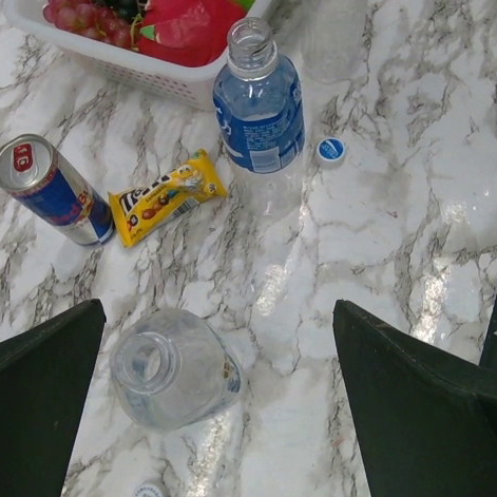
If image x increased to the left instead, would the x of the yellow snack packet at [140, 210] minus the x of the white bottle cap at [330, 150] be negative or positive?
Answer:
positive
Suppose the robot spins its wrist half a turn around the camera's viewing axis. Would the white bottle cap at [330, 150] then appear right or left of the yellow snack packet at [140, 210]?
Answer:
left
